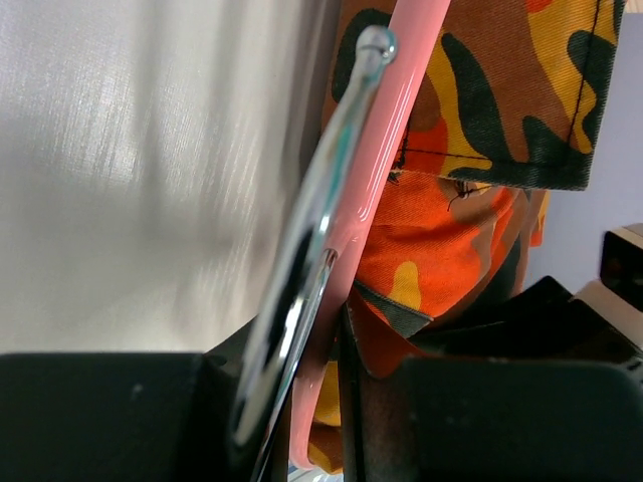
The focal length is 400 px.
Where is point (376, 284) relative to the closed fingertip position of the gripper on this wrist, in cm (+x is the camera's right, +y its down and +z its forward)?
(2.4, -0.2, 0.2)

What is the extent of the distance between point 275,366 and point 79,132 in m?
0.081

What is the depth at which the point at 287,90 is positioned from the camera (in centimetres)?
14.7

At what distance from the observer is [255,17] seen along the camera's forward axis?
0.419 feet

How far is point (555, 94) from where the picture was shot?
0.409 feet

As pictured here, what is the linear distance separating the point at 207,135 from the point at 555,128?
11.3cm

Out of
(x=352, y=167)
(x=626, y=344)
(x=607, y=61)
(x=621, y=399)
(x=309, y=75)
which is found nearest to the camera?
(x=621, y=399)

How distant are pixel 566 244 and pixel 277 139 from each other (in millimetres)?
668

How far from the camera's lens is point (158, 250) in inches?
5.16

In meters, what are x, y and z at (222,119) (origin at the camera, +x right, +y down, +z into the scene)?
(-0.033, -0.041, 0.131)

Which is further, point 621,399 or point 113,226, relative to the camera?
point 113,226

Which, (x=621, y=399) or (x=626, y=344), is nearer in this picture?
(x=621, y=399)

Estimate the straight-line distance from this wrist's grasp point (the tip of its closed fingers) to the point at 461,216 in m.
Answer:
0.068

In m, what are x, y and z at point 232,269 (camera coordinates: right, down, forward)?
(-0.036, 0.011, 0.158)

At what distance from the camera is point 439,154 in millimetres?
135

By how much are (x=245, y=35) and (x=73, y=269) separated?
0.295ft

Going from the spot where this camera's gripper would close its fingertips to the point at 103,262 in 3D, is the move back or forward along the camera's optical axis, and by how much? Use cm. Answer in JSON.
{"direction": "back", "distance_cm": 3.0}

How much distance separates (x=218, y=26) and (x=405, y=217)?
0.293 ft

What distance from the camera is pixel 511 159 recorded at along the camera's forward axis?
0.427 feet

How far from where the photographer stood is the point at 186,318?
15.0 cm

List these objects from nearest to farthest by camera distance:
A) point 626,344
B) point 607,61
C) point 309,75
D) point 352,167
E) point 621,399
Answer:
point 621,399
point 352,167
point 607,61
point 309,75
point 626,344

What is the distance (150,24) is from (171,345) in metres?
0.108

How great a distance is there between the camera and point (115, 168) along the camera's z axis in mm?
112

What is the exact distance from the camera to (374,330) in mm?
97

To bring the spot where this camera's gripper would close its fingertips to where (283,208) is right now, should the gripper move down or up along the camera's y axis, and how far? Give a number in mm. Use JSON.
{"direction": "up", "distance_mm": 33}

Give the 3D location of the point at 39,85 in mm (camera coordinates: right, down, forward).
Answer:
(-67, -38, 93)

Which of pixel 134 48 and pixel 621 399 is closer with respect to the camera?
pixel 621 399
